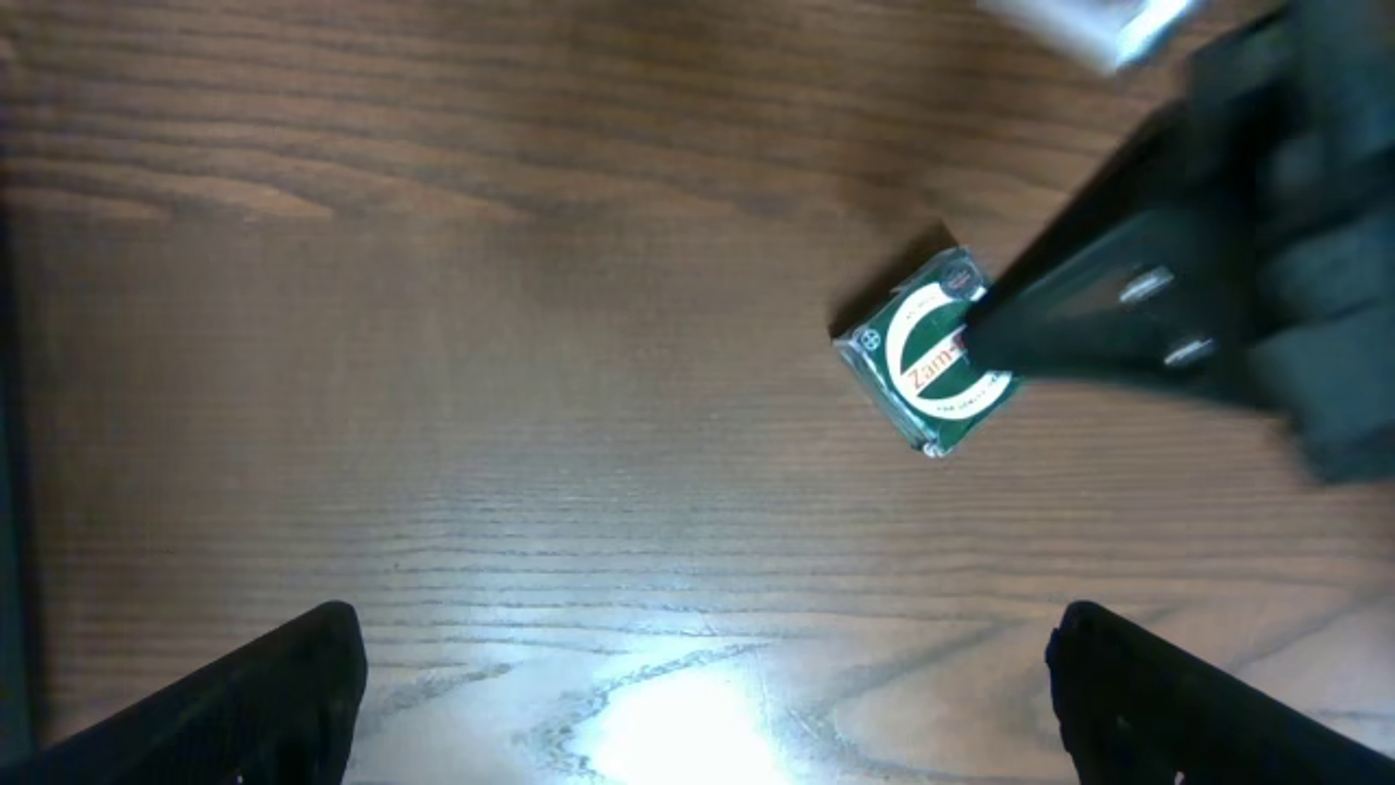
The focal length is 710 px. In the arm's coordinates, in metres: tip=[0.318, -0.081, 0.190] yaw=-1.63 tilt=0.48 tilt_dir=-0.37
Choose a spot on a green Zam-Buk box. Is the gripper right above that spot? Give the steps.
Green Zam-Buk box: at (938, 395)
Going straight down, the gripper lands at: (626, 474)
Gap right in the image ≈ 0.123 m
Gap up in the image ≈ 0.033 m
Image right, in the arm's axes = (cos(yaw), sin(yaw)) = (cos(-1.63), sin(-1.63)) = (-0.059, -0.998)
Image up, in the arm's axes = (-sin(yaw), cos(yaw)) = (0.998, -0.059)
Move = gap right × image right + gap up × image up = 0.123 × (-0.059, -0.998) + 0.033 × (0.998, -0.059) = (0.026, -0.125) m
Target = tip + move = (0.318, -0.081) + (0.026, -0.125) = (0.344, -0.206) m
Length of the move = √(0.026² + (-0.125)²) = 0.128 m
Lined up (within 0.02 m)? 0.128 ≥ 0.02, so no
